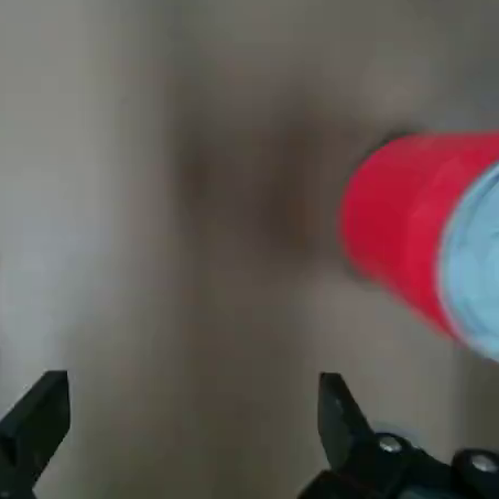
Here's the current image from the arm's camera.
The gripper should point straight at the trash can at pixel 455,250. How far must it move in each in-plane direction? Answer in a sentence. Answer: To aim the arm at the trash can at pixel 455,250, jog it 17.3 centimeters right and 2.5 centimeters up.
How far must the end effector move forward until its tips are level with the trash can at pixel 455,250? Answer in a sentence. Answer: The forward distance from the fingertips along the gripper's pointing direction to the trash can at pixel 455,250 is 15.1 centimeters.
